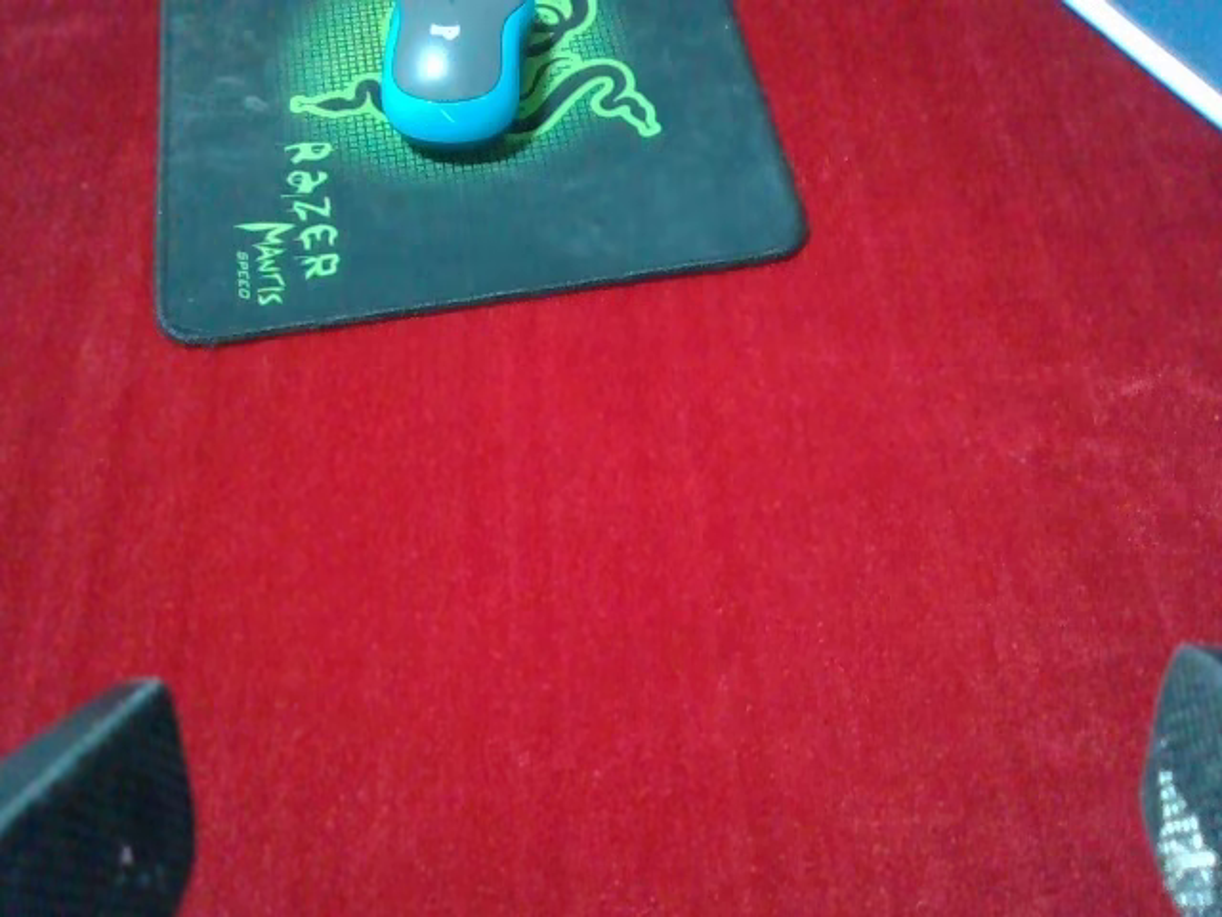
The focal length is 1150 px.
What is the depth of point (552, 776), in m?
0.347
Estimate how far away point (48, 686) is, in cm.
35.8
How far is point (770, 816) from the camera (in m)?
0.342
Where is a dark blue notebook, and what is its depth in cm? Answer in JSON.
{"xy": [1173, 37], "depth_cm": 48.8}
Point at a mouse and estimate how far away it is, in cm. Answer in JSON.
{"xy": [455, 52], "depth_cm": 45.0}
